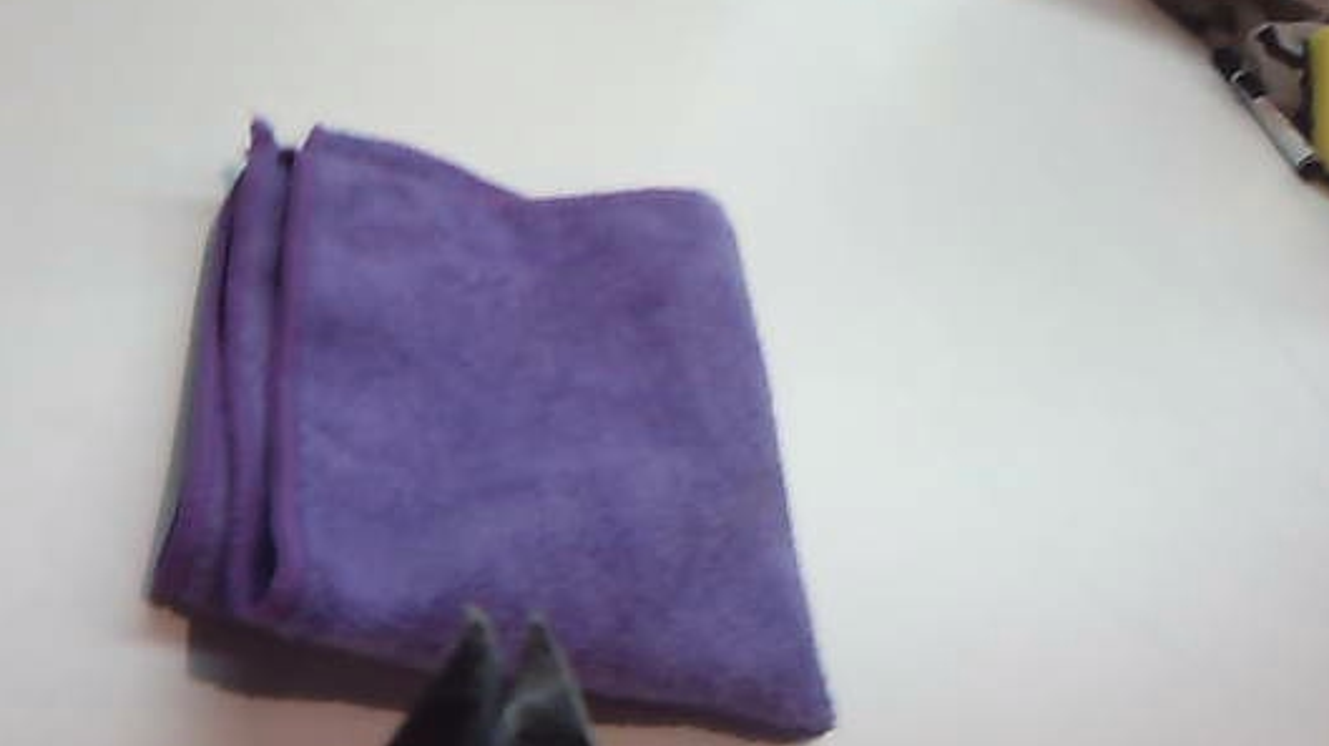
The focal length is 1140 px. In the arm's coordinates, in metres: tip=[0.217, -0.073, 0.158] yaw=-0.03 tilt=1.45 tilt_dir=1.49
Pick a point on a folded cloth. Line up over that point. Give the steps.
Folded cloth: pixel (506, 418)
Where the gripper would land: below the picture
Error right in the picture: about 0.030 m
Error up in the picture: about 0.132 m
Picture right, in the arm's axes = (cos(yaw), sin(yaw)) = (cos(-0.03), sin(-0.03)) = (1.000, -0.030)
Picture up, in the arm's axes = (-sin(yaw), cos(yaw)) = (0.030, 1.000)
Move = error right * picture right + error up * picture up = 0.030 * (1.000, -0.030) + 0.132 * (0.030, 1.000) = (0.034, 0.131) m
Target = tip + move = (0.217, -0.073) + (0.034, 0.131) = (0.251, 0.058) m
Length of the move = sqrt(0.034^2 + 0.131^2) = 0.135 m
Lined up to begin with (within 0.02 m)? 0.135 >= 0.02, so no
